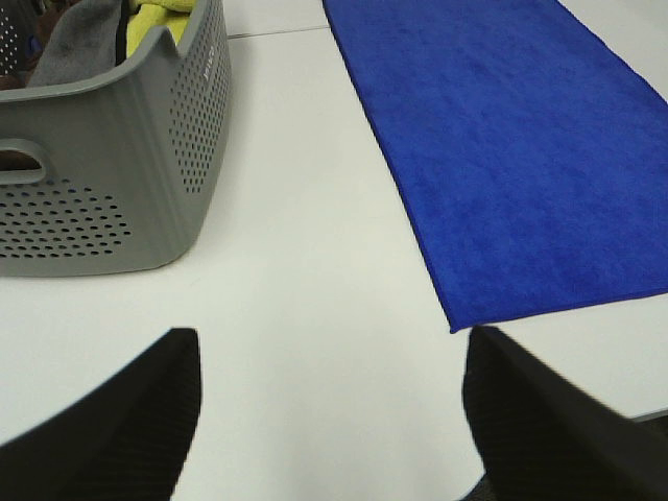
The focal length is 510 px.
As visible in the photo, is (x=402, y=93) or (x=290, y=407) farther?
(x=402, y=93)

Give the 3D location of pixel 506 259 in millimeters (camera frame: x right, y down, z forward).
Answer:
(153, 28, 453)

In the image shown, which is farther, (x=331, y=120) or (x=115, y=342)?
(x=331, y=120)

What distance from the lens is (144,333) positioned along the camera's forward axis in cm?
40.6

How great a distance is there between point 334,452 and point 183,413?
0.267 metres

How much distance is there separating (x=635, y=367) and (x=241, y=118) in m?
0.438

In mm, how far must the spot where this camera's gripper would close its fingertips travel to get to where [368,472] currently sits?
253

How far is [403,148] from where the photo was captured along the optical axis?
1.767 ft

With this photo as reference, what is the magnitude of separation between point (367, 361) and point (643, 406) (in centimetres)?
19.6

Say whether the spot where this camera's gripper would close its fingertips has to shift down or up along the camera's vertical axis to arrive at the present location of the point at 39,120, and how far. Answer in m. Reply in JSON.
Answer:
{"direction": "up", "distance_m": 0.093}

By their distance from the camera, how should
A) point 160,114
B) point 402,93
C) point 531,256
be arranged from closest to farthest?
point 160,114
point 531,256
point 402,93

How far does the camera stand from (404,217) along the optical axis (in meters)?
0.481

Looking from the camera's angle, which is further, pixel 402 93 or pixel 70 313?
pixel 402 93

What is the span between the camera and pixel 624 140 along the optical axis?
0.544 metres

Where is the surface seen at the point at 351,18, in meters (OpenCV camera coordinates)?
(0.026, -0.285, 0.704)

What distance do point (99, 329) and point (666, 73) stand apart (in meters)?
0.669

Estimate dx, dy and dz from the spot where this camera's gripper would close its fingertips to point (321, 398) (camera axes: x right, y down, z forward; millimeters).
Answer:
(-7, 90, 249)

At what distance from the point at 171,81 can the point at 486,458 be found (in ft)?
1.078

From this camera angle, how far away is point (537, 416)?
0.086 meters

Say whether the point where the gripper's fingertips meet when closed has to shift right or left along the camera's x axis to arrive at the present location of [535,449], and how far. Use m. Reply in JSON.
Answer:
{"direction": "right", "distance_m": 0.034}

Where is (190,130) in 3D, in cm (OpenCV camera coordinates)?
(-11.3, -7.7, 41.2)

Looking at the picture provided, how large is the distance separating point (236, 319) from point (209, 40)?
0.242 meters

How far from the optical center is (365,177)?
51.2cm

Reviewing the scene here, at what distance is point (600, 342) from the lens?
1.318 ft

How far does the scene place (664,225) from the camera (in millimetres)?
475

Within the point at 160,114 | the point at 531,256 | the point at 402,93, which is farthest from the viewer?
the point at 402,93

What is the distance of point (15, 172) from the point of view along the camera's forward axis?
12.83 inches
